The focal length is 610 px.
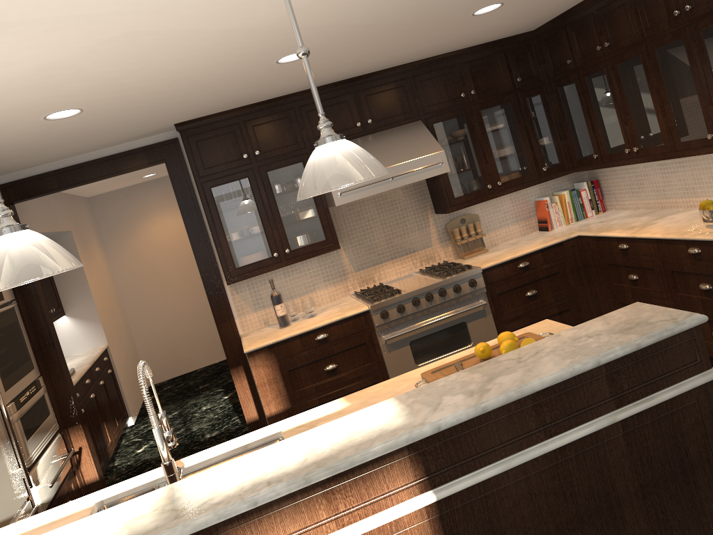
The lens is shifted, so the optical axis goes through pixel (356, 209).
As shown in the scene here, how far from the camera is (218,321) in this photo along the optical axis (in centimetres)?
485

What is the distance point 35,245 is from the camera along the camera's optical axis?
173 cm

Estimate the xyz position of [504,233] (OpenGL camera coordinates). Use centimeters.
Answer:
(130, -21, -542)

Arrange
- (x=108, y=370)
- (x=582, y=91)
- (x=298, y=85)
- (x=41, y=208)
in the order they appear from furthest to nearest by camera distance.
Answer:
(x=108, y=370), (x=41, y=208), (x=582, y=91), (x=298, y=85)

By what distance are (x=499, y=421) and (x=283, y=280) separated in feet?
10.9

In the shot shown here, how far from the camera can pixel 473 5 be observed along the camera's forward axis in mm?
3587

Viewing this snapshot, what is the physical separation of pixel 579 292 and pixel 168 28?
149 inches

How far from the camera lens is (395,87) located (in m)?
4.91

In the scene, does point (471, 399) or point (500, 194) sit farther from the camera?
point (500, 194)

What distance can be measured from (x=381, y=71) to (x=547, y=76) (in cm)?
147

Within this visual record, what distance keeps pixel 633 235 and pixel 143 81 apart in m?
3.30

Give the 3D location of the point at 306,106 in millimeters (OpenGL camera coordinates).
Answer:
(-384, 790, -4743)

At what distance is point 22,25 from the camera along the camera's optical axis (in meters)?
1.95

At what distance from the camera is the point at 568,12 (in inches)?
185

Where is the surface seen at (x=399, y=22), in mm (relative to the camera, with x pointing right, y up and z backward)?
(240, 1046, -3446)

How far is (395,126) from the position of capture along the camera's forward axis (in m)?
4.90

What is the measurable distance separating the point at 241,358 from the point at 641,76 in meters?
3.61

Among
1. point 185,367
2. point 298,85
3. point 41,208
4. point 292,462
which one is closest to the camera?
point 292,462

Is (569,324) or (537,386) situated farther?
(569,324)

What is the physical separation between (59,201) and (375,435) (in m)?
5.57

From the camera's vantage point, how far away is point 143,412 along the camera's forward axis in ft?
22.7

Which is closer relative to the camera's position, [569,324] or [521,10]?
[521,10]

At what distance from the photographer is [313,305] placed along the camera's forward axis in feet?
15.3
